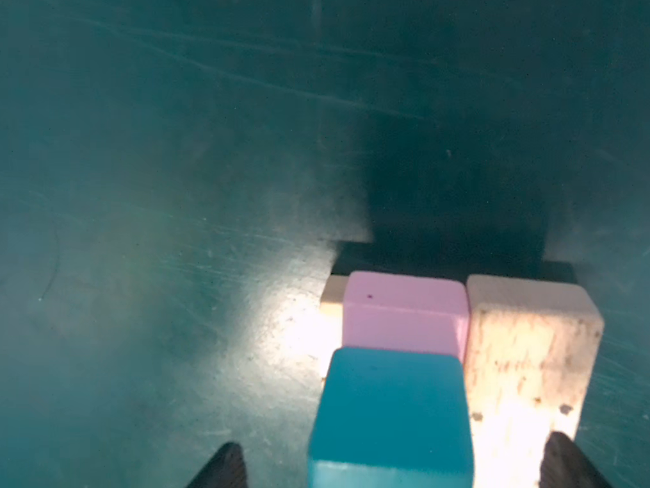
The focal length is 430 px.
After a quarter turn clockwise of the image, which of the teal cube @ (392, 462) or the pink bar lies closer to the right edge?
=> the pink bar
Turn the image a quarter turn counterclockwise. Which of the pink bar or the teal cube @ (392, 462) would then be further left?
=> the pink bar
